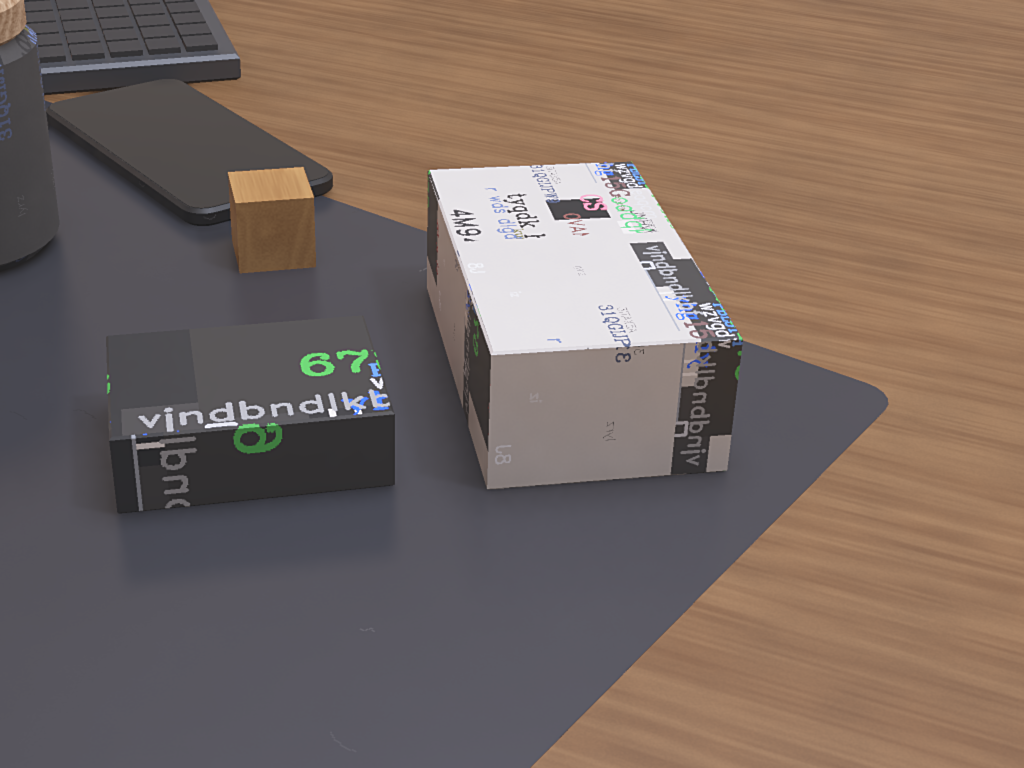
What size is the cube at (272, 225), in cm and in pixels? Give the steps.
Actual size ≈ 4.2 cm
Endpoints: (269, 169), (276, 269)
Size in the image = √((276 − 269)² + (269 − 169)²) = 100 px
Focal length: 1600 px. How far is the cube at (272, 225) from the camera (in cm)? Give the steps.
Depth = focal length × actual size ÷ size in the image = 1600 × 4.2 ÷ 100 = 67.2 cm
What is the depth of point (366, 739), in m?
0.415
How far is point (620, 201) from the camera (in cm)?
58.7
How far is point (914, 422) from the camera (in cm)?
55.9
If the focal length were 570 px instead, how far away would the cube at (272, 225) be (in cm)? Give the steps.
Depth = focal length × actual size ÷ size in the image = 570 × 4.2 ÷ 100 = 23.9 cm
